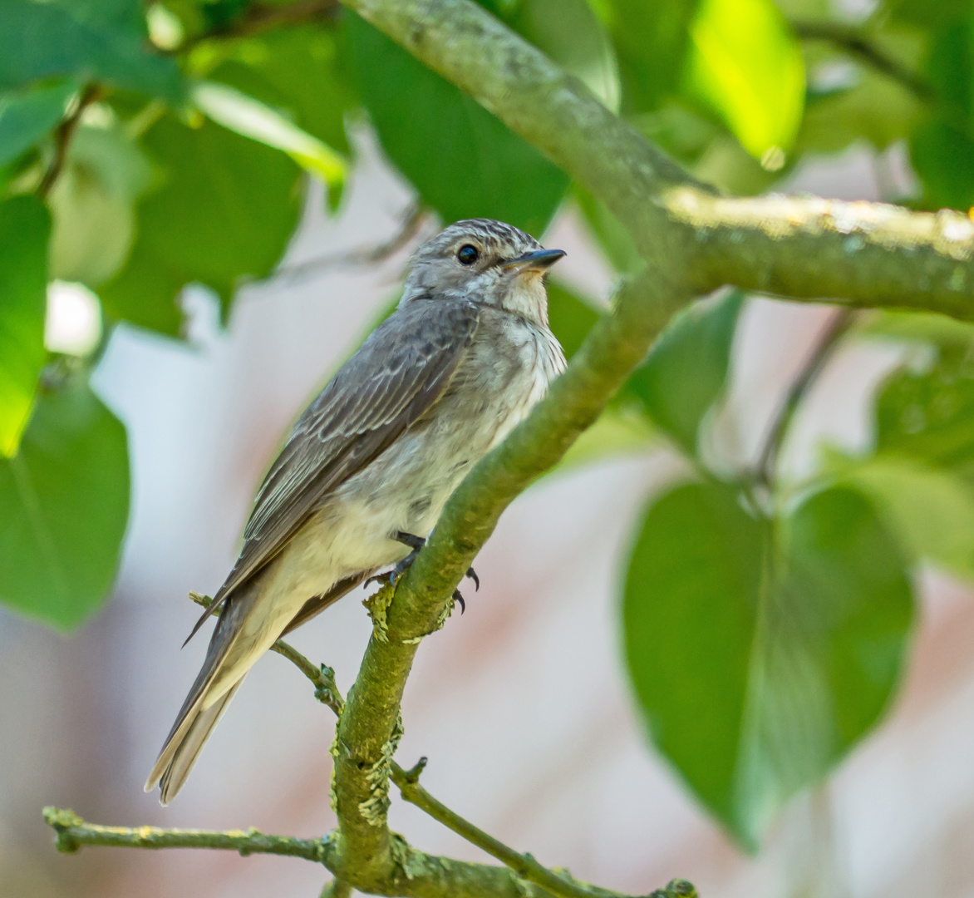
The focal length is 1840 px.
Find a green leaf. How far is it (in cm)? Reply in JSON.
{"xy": [760, 642], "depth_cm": 40.9}
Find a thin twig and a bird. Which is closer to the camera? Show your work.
Thin twig: pixel (174, 839), depth ≈ 30.0 cm
Bird: pixel (379, 456), depth ≈ 39.6 cm
Comparison: 30.0 < 39.6
Closer: thin twig
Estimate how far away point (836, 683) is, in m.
0.41
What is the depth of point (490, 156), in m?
0.35
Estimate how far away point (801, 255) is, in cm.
22.9
